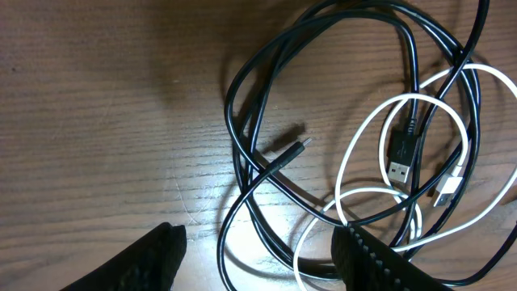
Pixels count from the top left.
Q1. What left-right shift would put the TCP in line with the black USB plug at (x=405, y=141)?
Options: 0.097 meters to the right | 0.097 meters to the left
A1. 0.097 meters to the right

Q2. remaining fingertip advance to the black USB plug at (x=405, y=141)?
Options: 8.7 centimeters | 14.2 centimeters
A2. 8.7 centimeters

